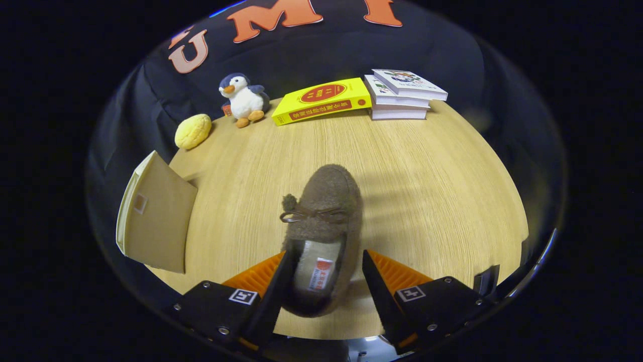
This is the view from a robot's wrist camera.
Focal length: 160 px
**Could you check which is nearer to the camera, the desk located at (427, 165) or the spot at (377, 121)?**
the desk located at (427, 165)

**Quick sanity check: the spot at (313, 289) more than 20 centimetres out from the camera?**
no

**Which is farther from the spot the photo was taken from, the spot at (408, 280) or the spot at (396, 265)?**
the spot at (396, 265)

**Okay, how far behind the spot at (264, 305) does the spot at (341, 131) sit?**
28.2 centimetres

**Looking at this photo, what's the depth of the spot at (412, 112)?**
32.6 centimetres

